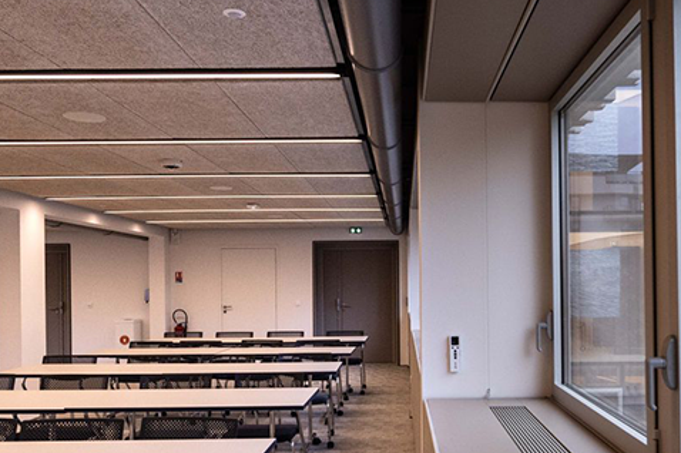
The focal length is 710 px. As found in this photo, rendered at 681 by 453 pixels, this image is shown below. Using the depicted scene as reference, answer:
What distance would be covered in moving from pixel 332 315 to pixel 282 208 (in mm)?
4343

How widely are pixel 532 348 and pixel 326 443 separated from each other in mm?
4147

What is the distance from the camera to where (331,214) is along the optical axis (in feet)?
39.9

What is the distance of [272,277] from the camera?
585 inches

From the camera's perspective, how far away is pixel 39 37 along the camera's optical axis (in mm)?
3436

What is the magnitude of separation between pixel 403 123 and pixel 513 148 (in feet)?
8.11

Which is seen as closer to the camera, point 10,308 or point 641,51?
point 641,51

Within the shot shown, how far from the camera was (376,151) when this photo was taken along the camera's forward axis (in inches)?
203

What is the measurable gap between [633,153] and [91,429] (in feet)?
11.4

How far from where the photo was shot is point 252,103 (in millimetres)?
4661

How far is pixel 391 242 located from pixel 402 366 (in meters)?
2.62

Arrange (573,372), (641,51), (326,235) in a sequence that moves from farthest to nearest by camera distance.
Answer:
1. (326,235)
2. (573,372)
3. (641,51)

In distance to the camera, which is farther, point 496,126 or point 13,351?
point 13,351

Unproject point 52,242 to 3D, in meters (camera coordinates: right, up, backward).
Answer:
(-6.10, -0.37, -15.65)

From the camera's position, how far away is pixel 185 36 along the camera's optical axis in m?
3.40

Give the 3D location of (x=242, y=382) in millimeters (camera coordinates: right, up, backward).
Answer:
(-1201, -1965, -8916)

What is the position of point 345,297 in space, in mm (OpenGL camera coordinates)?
(139, -1495, -14838)

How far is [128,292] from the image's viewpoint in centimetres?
1540

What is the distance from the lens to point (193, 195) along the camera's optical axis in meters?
9.51

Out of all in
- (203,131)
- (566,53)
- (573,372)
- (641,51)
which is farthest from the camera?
(203,131)

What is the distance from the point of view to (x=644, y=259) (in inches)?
77.1

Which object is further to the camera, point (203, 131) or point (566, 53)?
point (203, 131)

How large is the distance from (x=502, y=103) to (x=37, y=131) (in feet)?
12.4
